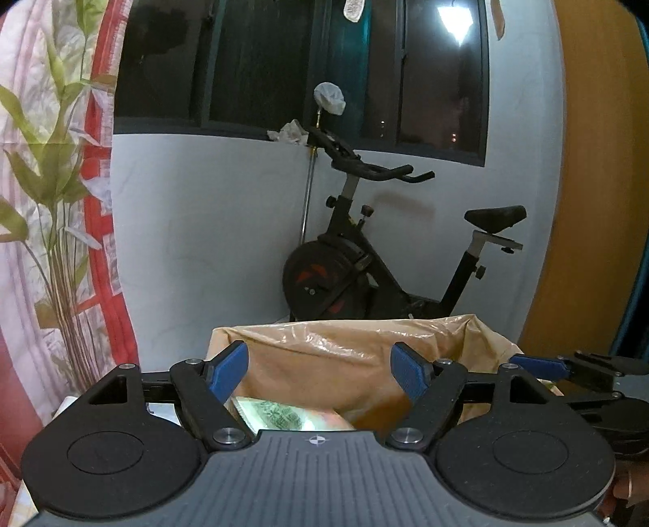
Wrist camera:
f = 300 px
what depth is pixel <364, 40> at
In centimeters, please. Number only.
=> 142.2
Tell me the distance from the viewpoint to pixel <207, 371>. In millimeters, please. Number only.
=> 98
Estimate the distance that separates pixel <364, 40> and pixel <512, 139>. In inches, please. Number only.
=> 42.7
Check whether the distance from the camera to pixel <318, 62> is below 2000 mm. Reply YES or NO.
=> YES
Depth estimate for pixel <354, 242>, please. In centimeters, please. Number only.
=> 128.3
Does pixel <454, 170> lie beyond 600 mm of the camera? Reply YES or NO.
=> YES
